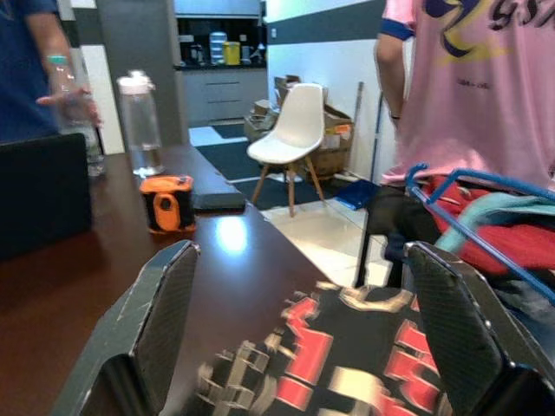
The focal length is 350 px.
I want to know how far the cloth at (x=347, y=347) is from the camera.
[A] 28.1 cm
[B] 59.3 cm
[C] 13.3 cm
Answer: [A] 28.1 cm
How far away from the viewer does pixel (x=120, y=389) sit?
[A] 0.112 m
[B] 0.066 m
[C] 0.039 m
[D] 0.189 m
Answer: [B] 0.066 m
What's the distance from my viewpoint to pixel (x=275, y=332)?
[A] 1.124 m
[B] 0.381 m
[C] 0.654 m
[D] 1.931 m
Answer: [B] 0.381 m
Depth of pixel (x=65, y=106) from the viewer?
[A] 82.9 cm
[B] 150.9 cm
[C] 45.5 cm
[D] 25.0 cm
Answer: [A] 82.9 cm
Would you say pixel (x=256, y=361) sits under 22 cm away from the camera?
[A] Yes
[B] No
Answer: [B] No
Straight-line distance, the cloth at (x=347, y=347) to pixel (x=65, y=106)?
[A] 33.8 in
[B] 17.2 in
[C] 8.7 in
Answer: [A] 33.8 in
